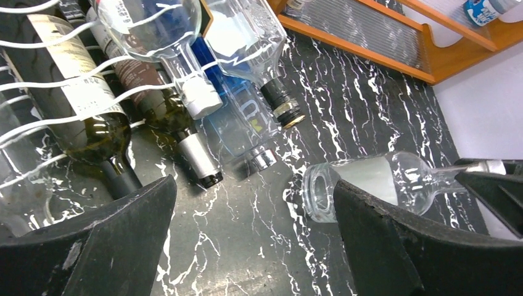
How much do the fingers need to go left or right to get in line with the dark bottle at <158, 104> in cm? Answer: From here, 12 cm to the left.
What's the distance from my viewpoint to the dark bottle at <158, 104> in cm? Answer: Close to 32 cm.
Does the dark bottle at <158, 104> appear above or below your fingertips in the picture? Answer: The dark bottle at <158, 104> appears above the fingertips in the picture.
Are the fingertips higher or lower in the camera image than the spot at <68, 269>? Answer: In the camera image, the fingertips appear higher than the spot at <68, 269>.
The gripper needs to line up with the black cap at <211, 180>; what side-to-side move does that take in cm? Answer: 5 cm to the left, roughly.
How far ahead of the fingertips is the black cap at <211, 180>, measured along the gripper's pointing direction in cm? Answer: Something like 10 cm.
